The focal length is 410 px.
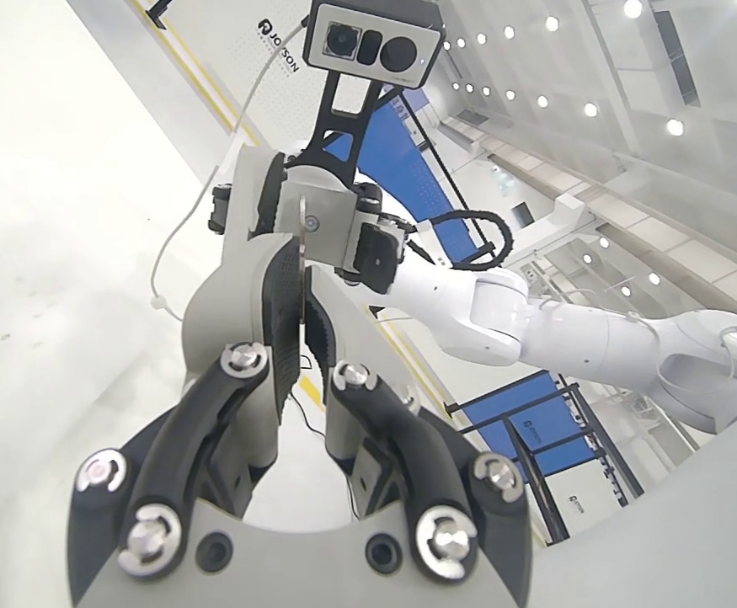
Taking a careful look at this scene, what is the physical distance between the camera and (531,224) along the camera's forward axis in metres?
6.552

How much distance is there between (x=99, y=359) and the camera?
30.2 centimetres

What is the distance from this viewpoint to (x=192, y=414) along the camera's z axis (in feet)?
0.243

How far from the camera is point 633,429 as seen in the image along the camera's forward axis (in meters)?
5.419

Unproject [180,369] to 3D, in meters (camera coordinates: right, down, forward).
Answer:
(-0.189, 0.067, 0.390)

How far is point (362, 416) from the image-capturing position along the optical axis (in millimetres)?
84

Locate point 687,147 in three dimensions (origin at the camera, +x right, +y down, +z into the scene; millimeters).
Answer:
(3705, -1809, 4927)

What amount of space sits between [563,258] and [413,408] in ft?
22.799

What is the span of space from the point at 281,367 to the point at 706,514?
427mm

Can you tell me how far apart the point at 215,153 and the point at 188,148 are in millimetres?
340

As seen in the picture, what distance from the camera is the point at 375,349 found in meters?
0.102

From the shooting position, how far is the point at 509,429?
2118mm

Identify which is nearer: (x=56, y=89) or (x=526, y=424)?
(x=56, y=89)

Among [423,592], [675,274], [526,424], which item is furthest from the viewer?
[675,274]

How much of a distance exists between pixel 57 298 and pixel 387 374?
31.5cm

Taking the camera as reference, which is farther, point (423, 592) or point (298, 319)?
point (298, 319)

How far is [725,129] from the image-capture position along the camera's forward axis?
4428 mm
